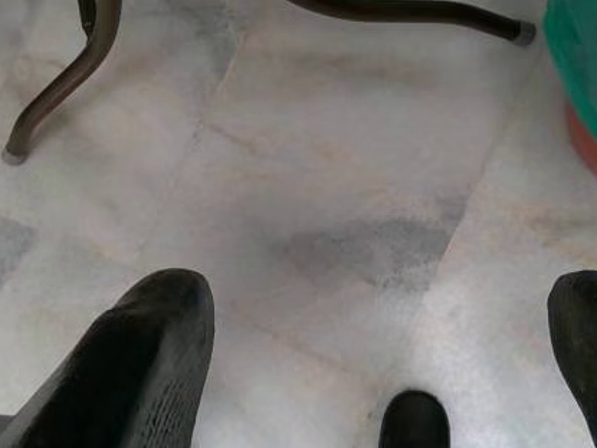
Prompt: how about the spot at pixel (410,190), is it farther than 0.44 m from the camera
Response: yes

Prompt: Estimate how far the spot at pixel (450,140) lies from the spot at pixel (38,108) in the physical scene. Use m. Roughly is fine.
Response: about 0.46 m

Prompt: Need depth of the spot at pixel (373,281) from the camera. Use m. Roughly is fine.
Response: about 0.64 m

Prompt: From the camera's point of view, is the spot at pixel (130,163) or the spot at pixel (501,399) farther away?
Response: the spot at pixel (130,163)

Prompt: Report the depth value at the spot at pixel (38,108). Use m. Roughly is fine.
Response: about 0.64 m

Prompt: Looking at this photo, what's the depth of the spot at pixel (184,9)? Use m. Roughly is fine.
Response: about 0.74 m

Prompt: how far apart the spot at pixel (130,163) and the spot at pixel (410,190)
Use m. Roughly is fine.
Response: about 0.34 m

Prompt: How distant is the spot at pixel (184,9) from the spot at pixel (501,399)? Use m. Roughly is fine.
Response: about 0.59 m

